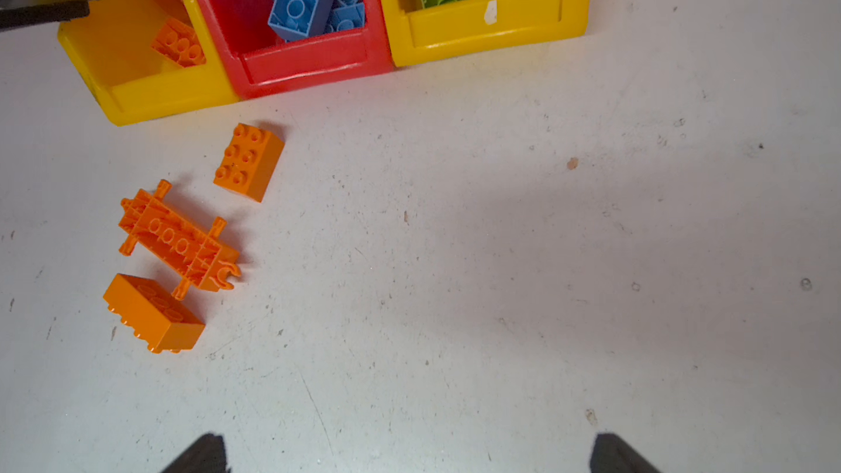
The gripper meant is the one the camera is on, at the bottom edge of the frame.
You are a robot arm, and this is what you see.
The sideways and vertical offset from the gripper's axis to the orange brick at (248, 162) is 4.3 inches to the left and 0.1 inches up.
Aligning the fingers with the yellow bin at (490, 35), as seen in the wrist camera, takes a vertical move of 3.2 inches up.
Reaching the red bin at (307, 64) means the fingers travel 2.4 inches to the left, 2.5 inches up and 9.0 inches forward.
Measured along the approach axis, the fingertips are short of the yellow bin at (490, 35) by 8.1 inches.
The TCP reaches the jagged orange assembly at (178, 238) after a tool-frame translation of 6.3 inches to the left, 1.7 inches down and 7.6 inches forward.
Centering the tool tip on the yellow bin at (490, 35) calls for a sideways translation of 2.3 inches to the right.
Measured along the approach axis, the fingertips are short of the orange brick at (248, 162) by 8.5 inches.
